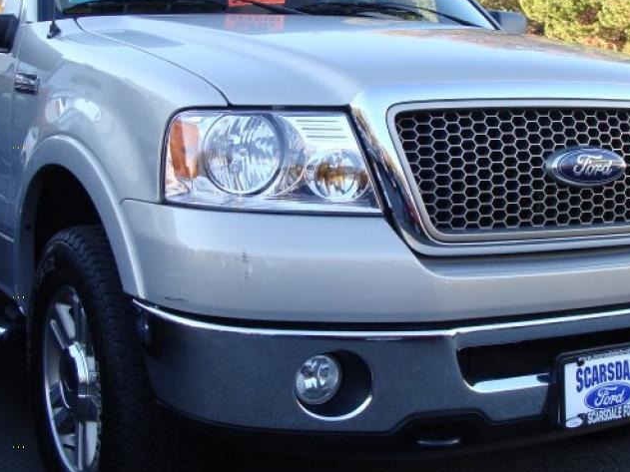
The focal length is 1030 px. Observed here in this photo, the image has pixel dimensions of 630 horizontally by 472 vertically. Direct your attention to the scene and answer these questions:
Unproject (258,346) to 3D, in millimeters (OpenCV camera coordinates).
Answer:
(-125, 243, 2289)

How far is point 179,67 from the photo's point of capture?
2559 mm

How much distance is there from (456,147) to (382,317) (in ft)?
1.51

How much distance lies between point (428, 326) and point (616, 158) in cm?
70

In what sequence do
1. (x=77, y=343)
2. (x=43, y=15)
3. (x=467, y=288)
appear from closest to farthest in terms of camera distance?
(x=467, y=288) < (x=77, y=343) < (x=43, y=15)

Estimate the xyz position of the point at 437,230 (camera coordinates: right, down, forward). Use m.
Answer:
(0.28, -0.01, 2.38)

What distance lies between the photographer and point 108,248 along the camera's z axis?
2651 mm

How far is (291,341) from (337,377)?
0.16 m

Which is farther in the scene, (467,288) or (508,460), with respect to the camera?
(508,460)

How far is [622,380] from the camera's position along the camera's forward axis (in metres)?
2.57

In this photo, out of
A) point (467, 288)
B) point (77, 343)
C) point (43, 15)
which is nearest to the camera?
point (467, 288)

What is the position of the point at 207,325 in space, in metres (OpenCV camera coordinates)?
(-0.24, 0.20, 2.30)

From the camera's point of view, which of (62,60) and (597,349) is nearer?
(597,349)

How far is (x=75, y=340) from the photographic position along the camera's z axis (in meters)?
2.84

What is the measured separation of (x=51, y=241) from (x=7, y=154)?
24.3 inches

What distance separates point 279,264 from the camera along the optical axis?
225 centimetres

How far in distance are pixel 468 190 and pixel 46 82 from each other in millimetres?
1359

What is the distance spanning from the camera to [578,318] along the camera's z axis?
246 centimetres

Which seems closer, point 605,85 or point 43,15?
point 605,85

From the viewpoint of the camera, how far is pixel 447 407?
2363 millimetres

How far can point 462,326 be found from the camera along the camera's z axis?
233cm

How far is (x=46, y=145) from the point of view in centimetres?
293

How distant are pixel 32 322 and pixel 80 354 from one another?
0.31 meters
